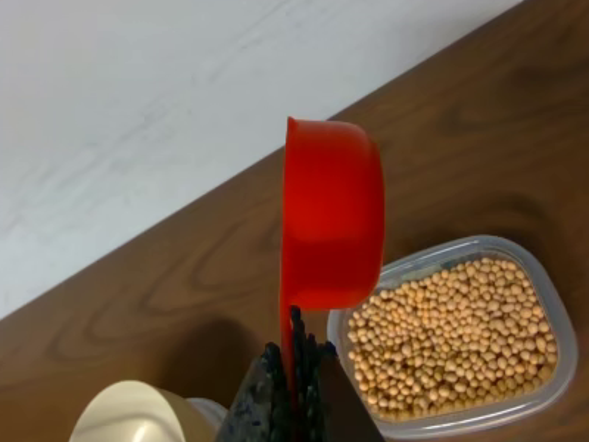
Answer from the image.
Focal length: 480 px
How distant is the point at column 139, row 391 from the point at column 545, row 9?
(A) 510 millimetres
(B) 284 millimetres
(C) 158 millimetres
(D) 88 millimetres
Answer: A
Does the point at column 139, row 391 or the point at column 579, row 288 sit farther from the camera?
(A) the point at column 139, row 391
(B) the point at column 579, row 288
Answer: A
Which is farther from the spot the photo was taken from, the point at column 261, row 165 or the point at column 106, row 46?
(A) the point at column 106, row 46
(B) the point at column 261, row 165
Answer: B
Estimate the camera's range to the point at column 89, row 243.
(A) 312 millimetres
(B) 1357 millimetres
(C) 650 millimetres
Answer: C
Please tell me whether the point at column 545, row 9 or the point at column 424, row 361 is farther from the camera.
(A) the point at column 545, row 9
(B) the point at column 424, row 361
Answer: A
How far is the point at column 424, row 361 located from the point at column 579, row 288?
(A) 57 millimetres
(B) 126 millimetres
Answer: B
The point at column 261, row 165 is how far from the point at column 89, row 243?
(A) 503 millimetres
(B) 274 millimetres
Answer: B
